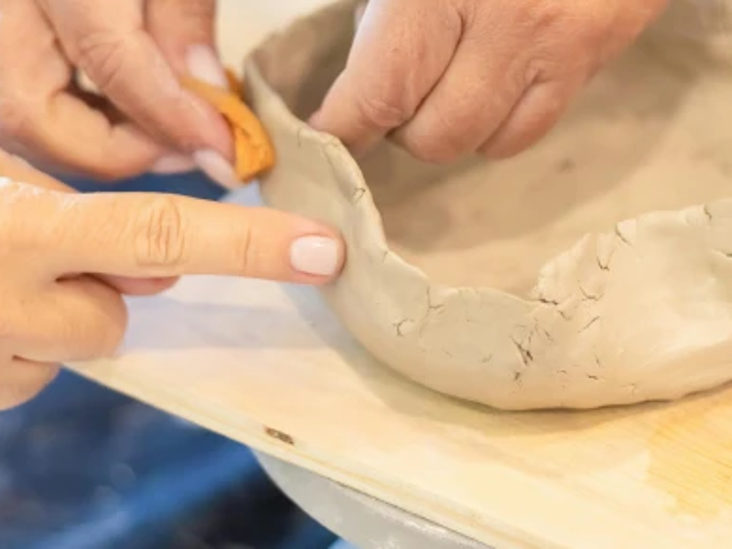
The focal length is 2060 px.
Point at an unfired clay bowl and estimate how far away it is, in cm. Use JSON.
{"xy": [603, 213], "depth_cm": 66.5}
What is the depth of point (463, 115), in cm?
60.6
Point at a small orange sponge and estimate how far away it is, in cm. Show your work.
Location: (239, 125)
Edges: (194, 78), (266, 170)
Span in pixels = √((266 − 194)² + (170 − 78)²) = 117 px
Physical span ≈ 3.6 cm
Depth = focal length × physical span / span in pixels = 2060 × 3.6 / 117 = 63.4 cm
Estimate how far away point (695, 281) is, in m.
0.579
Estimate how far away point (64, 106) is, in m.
0.657
